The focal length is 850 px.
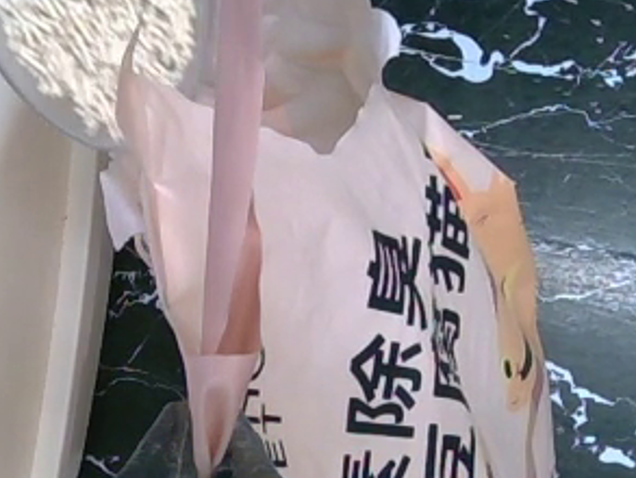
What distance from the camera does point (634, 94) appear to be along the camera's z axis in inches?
15.57

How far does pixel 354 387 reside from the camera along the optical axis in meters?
0.187

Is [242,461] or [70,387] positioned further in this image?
[70,387]

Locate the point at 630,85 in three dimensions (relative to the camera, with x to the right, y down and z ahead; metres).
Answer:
(0.135, -0.066, 0.396)

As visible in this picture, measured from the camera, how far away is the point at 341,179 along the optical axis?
0.651 feet

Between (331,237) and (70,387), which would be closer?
(331,237)

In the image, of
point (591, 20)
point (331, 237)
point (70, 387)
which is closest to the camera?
point (331, 237)

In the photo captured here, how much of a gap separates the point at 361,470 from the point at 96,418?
0.266 m

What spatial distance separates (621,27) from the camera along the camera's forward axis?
0.400 meters

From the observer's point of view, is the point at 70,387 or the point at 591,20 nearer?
the point at 70,387

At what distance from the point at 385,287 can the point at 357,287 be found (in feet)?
0.035

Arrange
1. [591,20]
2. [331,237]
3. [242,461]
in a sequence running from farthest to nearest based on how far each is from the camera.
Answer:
[591,20], [331,237], [242,461]

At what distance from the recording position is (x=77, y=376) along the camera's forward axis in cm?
33.6

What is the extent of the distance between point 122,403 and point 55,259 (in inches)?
4.30

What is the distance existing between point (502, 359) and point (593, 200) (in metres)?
0.158

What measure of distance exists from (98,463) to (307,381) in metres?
0.275

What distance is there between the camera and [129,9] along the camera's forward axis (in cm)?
20.8

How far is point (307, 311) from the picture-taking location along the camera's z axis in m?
0.178

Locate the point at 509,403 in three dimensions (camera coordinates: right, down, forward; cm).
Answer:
(5.7, 5.0, 26.0)

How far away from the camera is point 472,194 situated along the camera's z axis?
275 mm

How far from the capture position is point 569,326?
0.386m

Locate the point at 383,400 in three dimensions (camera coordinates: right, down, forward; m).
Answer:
(0.014, 0.037, 0.193)
